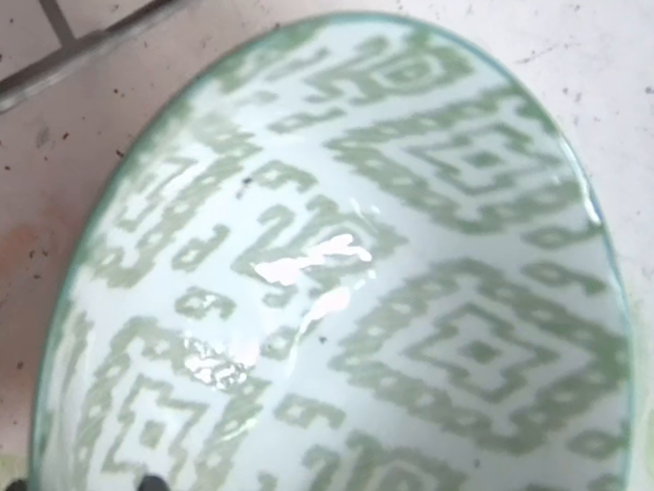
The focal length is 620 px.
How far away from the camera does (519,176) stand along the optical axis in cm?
13.2

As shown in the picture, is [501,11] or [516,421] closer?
[516,421]

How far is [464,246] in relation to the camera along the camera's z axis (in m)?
0.142

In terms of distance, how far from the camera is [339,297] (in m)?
0.148

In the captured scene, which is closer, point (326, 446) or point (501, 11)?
point (326, 446)

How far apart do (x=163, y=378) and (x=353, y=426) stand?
0.043 metres

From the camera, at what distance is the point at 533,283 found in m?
0.142

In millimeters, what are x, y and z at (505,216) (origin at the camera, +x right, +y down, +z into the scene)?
(30, -6, 137)

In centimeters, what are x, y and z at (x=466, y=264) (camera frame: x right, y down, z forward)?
(2.5, 0.3, 14.3)

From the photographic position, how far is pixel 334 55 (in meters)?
0.105

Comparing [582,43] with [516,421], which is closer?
[516,421]

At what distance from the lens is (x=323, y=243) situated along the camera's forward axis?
0.462ft

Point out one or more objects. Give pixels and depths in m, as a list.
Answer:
- pale green patterned bowl (376, 320): 0.150 m

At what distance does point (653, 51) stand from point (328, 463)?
0.203m

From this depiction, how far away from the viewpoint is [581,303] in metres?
0.140

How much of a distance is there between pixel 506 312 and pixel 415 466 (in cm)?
3.4

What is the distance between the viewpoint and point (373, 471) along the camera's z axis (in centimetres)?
14.8
